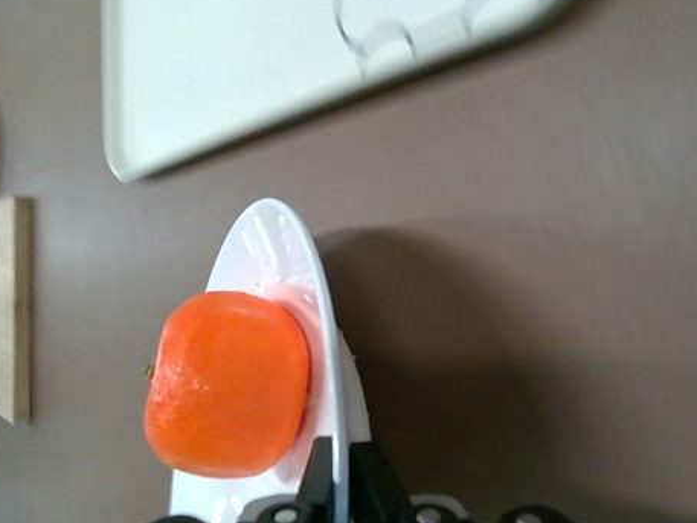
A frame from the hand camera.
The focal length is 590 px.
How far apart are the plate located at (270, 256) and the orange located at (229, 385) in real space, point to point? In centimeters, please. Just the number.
5.5
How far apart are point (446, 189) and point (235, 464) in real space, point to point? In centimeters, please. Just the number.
12.1
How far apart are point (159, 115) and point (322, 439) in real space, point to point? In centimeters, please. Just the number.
30.8
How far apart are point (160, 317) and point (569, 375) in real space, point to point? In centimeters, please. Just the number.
29.4
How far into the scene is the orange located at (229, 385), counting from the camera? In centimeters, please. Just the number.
19.3
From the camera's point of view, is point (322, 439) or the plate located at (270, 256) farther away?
plate located at (270, 256)
